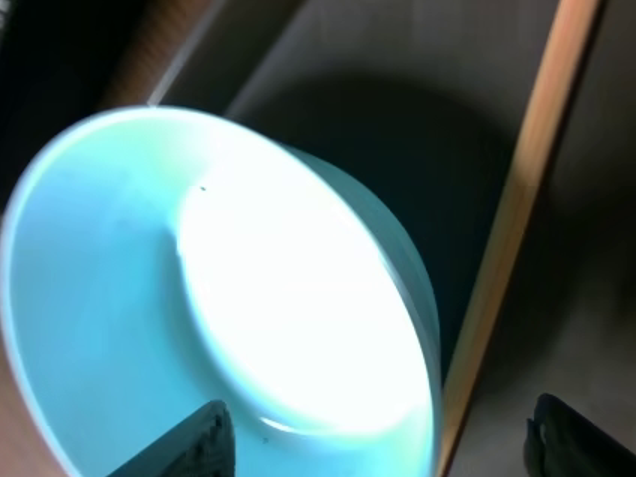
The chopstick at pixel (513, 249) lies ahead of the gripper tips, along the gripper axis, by 40 mm.
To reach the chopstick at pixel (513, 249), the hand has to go right.
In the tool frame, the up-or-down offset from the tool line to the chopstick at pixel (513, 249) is 23 mm up.
